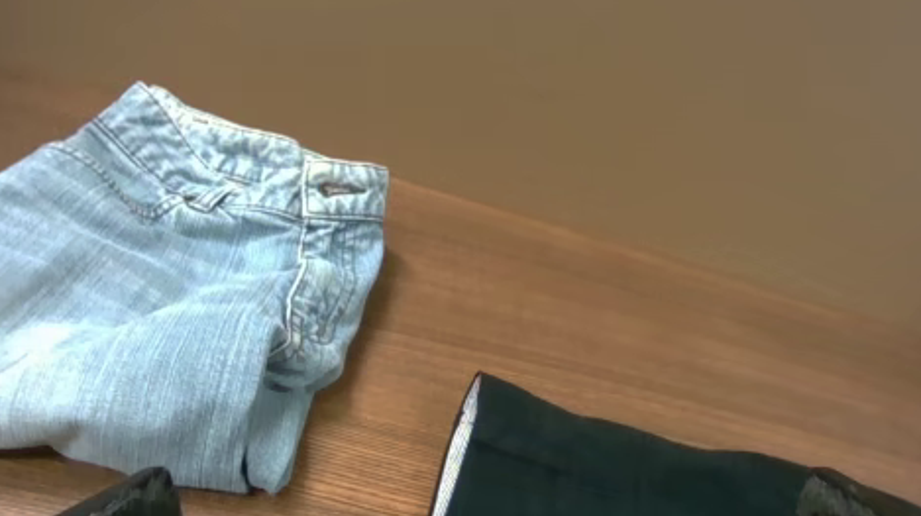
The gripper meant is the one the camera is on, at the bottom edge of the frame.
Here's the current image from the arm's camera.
Is the fabric near (93,303) positioned to the left or right of the gripper in this frame? Reply in plain English. In the photo, the fabric near (93,303) is found to the left of the gripper.
